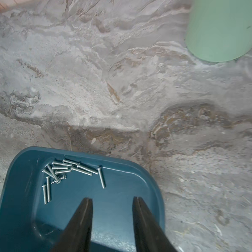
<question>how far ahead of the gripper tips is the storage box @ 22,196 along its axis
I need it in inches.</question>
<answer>About 4.3 in</answer>
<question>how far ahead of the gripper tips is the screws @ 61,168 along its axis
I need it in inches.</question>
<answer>About 5.7 in</answer>
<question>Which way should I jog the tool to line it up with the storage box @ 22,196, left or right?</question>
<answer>Left</answer>
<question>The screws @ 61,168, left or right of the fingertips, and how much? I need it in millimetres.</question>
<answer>104 mm to the left</answer>
